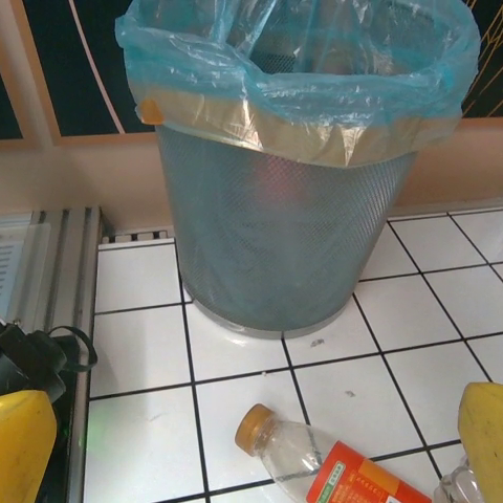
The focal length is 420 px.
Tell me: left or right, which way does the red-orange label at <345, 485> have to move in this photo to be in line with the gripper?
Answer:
left
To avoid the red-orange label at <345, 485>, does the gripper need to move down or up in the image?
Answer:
up
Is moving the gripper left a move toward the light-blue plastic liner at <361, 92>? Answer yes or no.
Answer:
no
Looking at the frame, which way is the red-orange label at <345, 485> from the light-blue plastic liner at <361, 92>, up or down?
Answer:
down
